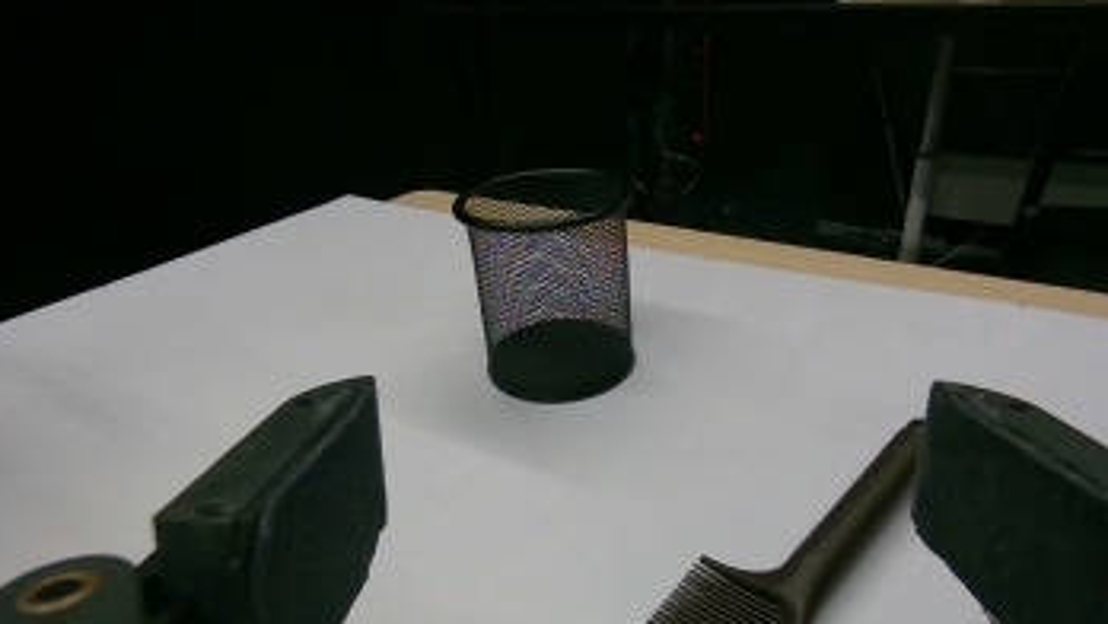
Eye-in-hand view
The comb, compared to the cup, appears on the right side in the image.
Vertical direction in the photo, the cup to the comb: down.
